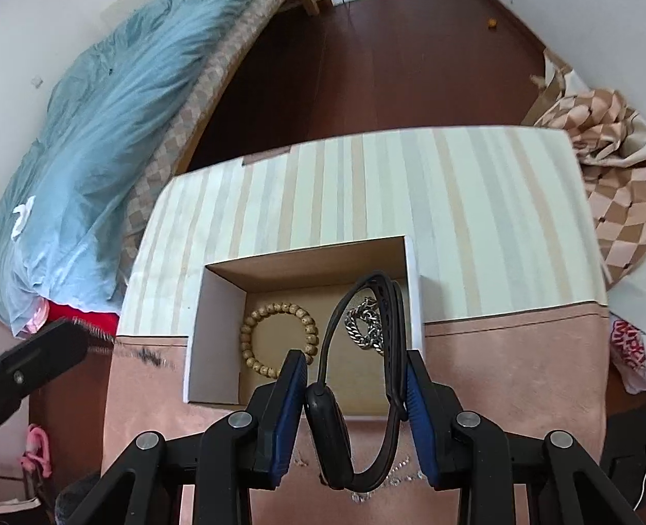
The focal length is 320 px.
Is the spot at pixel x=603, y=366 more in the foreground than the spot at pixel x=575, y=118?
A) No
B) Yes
B) Yes
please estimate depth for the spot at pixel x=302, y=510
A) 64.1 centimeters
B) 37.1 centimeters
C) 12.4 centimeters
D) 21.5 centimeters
D) 21.5 centimeters
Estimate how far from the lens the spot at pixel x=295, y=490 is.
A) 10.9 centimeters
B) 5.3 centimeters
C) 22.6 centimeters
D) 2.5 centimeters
C) 22.6 centimeters
